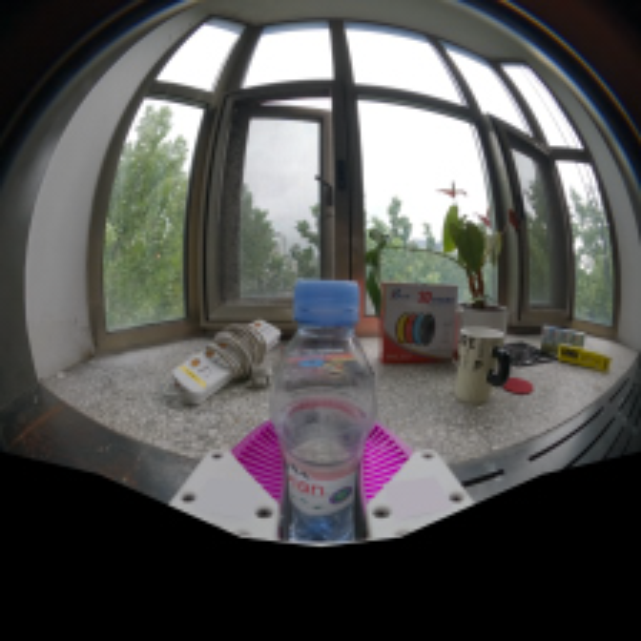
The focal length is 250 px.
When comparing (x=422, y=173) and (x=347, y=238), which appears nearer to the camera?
(x=347, y=238)

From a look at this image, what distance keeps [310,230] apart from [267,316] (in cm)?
36.5

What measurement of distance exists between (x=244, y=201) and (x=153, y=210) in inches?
15.11

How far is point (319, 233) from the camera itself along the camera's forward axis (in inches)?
36.36

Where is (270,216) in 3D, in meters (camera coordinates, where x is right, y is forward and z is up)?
(-0.199, 0.913, 0.407)

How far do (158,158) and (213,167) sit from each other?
0.859ft

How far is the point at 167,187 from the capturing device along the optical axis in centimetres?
75.7

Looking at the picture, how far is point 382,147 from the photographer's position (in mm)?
858

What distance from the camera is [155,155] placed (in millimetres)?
662

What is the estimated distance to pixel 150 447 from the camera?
250mm

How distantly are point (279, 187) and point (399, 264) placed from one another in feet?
1.874

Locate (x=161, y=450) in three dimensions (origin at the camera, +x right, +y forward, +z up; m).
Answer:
(-0.218, 0.252, -0.179)

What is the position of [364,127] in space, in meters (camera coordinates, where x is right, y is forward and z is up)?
(0.193, 0.842, 0.844)

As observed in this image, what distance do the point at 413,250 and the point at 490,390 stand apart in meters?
0.688

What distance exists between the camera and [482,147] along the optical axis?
2.610 feet

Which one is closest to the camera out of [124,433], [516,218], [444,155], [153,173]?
[124,433]

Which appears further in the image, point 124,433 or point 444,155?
point 444,155

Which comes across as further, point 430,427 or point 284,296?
point 284,296

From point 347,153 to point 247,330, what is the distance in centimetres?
71.1

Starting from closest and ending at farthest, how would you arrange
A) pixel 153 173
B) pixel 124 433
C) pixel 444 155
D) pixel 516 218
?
pixel 124 433 → pixel 516 218 → pixel 153 173 → pixel 444 155

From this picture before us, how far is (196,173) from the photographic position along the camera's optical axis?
82.4 cm

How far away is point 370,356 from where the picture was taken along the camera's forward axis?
71.0 centimetres

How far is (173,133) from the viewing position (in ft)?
2.253
